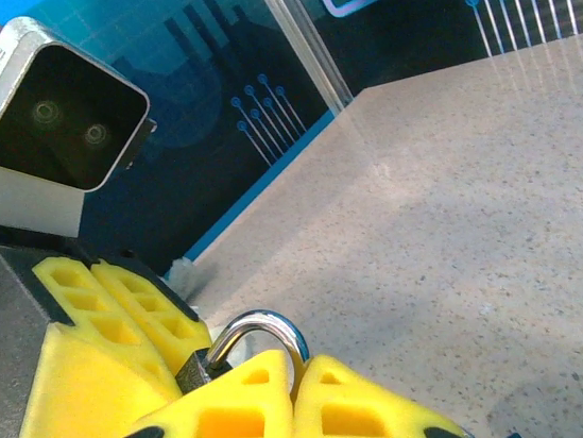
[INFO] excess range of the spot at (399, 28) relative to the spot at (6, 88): 571 mm
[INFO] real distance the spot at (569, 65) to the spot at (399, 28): 285 mm
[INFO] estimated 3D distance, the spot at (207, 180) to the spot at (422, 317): 508 mm
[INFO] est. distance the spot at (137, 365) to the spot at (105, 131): 82 mm
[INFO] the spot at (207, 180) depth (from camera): 738 mm
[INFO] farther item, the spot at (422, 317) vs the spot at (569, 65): the spot at (569, 65)
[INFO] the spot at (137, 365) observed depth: 95 mm
